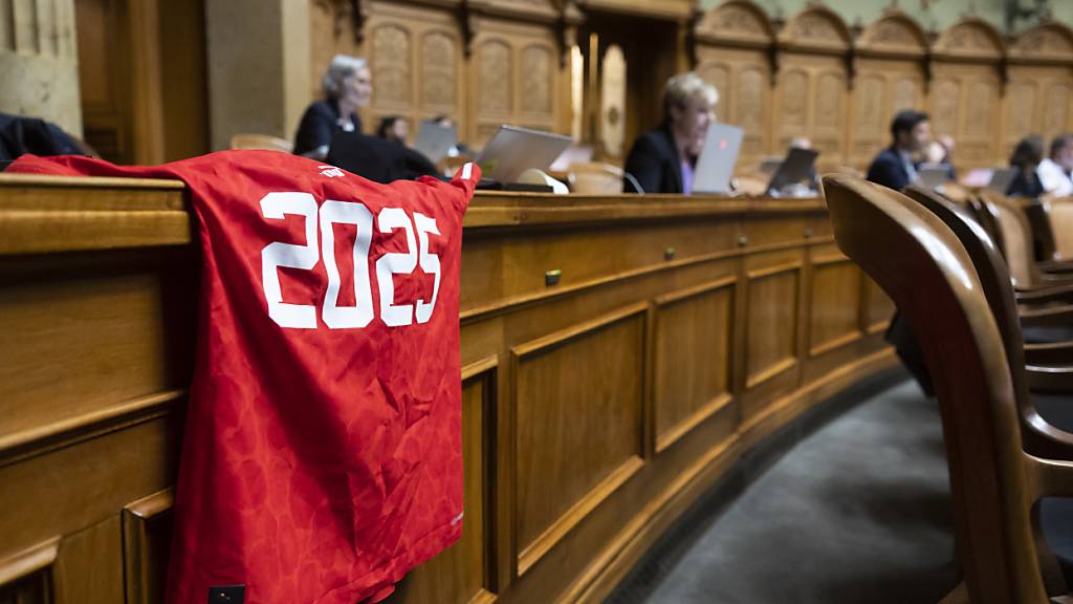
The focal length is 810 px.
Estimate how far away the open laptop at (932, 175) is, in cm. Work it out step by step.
Edges: (918, 177), (951, 177)
Real span ≈ 19.4 cm
Span in pixels = 951 - 918 = 33 px
Distance = focal length × real span / span in pixels = 810 × 19.4 / 33 = 476.2 cm
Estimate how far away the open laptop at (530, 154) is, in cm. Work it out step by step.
Edges: (476, 162), (571, 140)
Real span ≈ 21.1 cm
Span in pixels = √((571 - 476)² + (162 - 140)²) = 98 px
Distance = focal length × real span / span in pixels = 810 × 21.1 / 98 = 174.4 cm
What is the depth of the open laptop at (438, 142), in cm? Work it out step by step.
Edges: (435, 122), (435, 163)
Real span ≈ 21.5 cm
Span in pixels = 163 - 122 = 41 px
Distance = focal length × real span / span in pixels = 810 × 21.5 / 41 = 424.8 cm
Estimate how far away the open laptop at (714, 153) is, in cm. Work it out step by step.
Edges: (726, 123), (709, 193)
Real span ≈ 26.5 cm
Span in pixels = √((726 - 709)² + (193 - 123)²) = 72 px
Distance = focal length × real span / span in pixels = 810 × 26.5 / 72 = 298.1 cm
